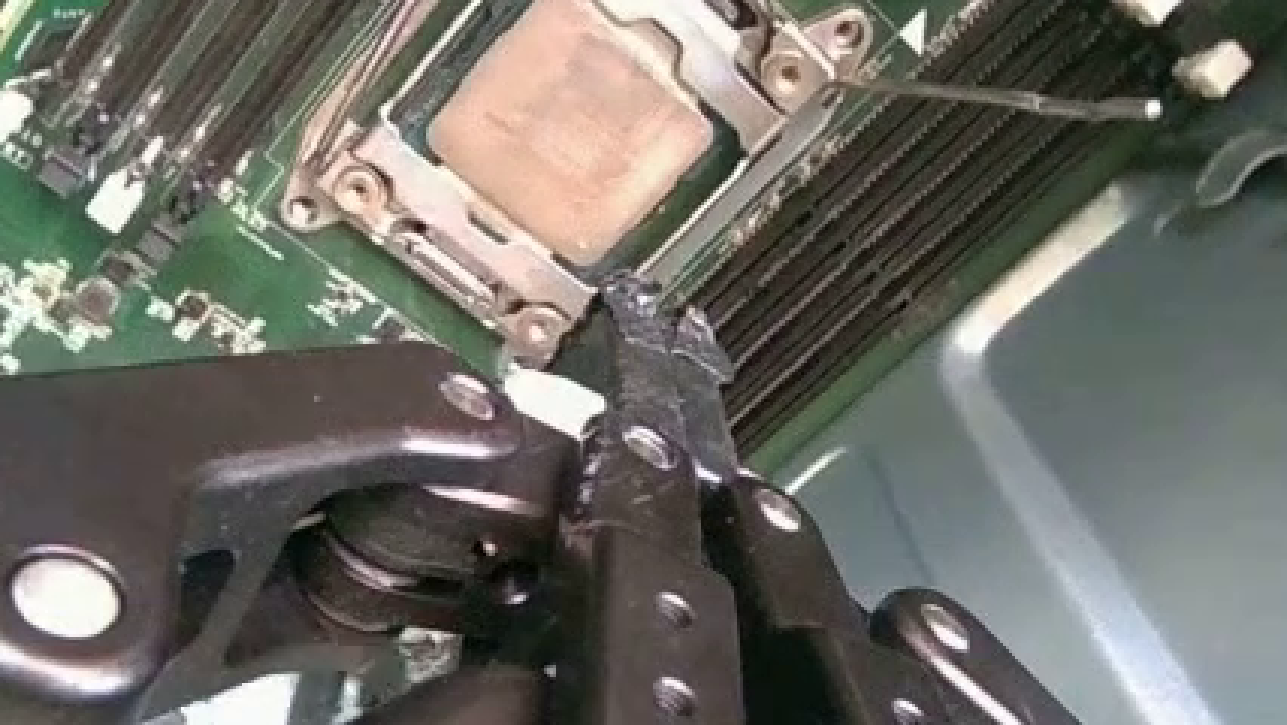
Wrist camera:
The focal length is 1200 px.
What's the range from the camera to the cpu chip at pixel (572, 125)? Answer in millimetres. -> 221 millimetres
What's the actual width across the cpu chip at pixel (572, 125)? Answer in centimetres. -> 4.4 centimetres
